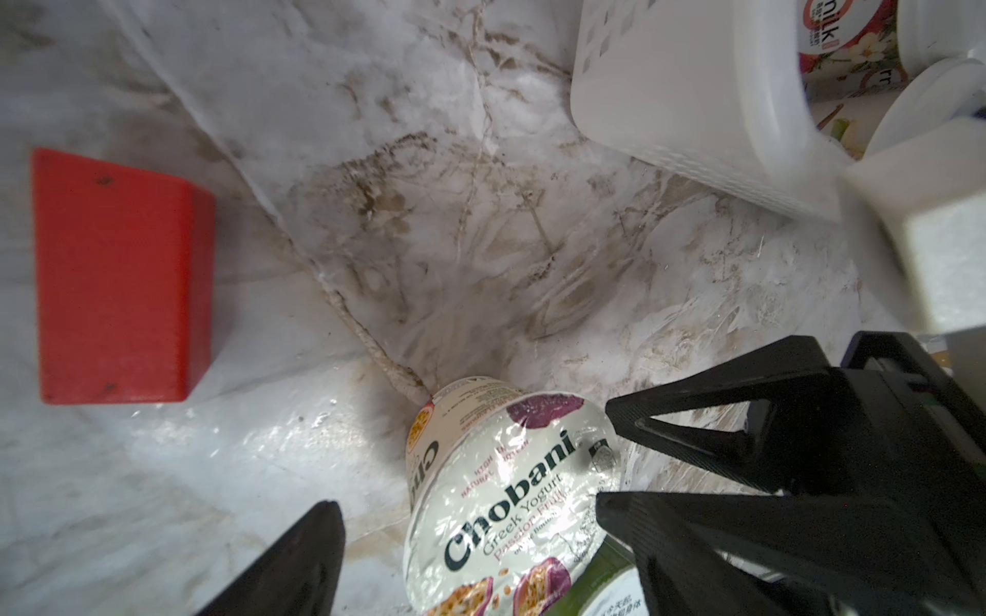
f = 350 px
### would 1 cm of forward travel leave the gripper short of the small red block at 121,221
yes

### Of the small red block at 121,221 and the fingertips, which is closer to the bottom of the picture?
The fingertips are closer to the bottom edge than the small red block at 121,221.

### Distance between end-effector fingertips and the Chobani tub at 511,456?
It's 27 mm.

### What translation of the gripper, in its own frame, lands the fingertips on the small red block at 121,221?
It's 88 mm left, 71 mm up and 22 mm forward in the gripper's frame.

